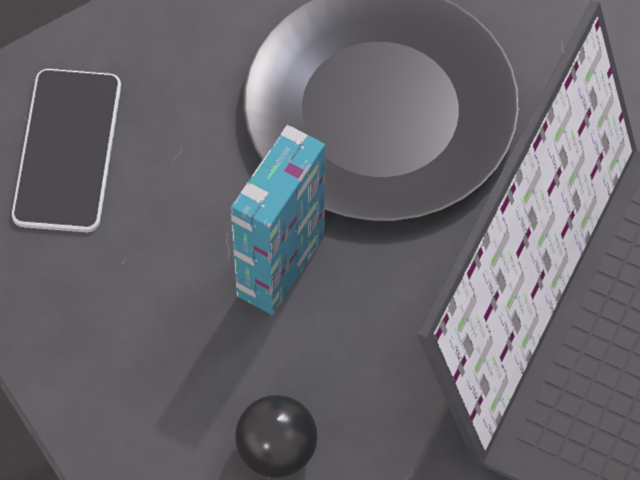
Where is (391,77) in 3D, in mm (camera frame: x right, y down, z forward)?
(64, -147, 1847)

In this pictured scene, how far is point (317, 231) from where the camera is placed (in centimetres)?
174.6

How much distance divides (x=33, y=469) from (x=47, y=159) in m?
0.739

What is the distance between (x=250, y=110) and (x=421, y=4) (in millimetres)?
192

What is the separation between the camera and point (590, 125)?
169.4cm

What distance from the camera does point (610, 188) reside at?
1771 mm

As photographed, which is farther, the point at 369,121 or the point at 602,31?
the point at 369,121

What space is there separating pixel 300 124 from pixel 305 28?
95mm

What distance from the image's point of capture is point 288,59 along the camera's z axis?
184.6cm

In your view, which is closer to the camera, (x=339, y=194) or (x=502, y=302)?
(x=502, y=302)

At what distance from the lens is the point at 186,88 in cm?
184.5

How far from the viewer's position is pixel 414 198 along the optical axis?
1.779 metres

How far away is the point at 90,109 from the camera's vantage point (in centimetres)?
182.5

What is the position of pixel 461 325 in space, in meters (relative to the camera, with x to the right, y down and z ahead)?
(0.108, 0.065, 1.563)

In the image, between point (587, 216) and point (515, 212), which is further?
point (587, 216)

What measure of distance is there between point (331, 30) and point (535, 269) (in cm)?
33.4

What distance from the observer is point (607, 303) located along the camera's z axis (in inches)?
68.36
